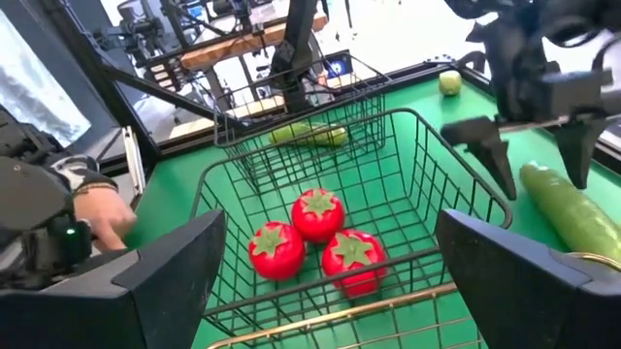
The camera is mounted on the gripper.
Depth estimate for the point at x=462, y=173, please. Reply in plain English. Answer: Its depth is about 18.3 in.
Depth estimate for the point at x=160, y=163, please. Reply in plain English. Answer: Its depth is about 33.0 in.
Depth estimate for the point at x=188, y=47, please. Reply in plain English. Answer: Its depth is about 93.3 in.
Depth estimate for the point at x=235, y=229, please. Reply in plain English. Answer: Its depth is about 19.8 in.
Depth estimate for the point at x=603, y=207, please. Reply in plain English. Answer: Its depth is about 14.3 in.
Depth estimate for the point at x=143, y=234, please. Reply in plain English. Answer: Its depth is about 23.3 in.
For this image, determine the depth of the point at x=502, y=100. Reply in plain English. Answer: 14.2 in.
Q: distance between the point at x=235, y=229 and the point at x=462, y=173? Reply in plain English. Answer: The distance is about 14.1 in.
